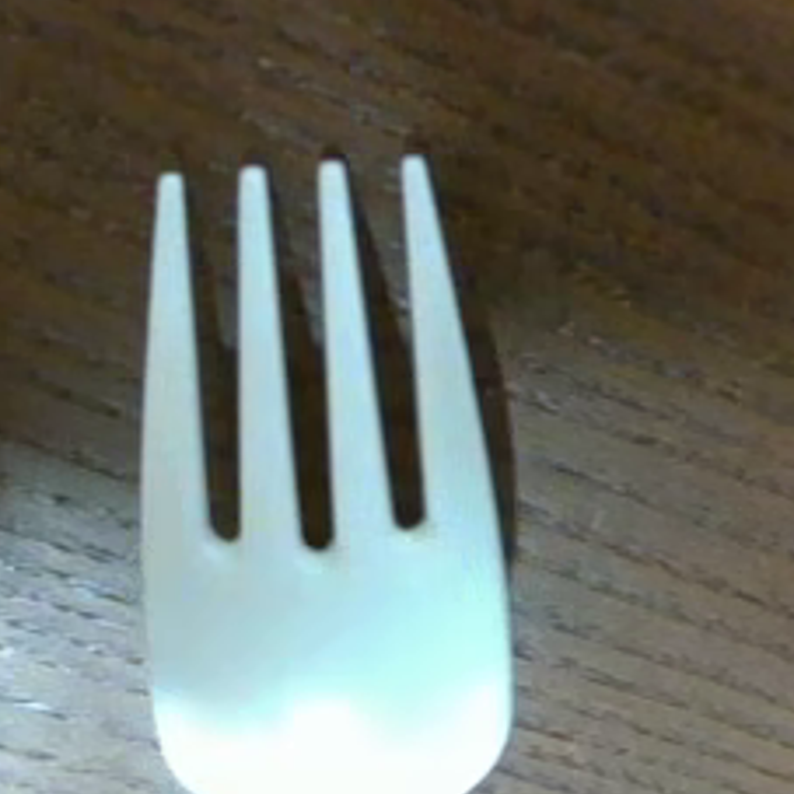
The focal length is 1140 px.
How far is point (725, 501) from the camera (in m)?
0.088
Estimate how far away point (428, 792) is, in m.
0.096
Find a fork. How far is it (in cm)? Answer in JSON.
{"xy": [330, 652], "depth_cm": 8.9}
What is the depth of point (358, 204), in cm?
7.5
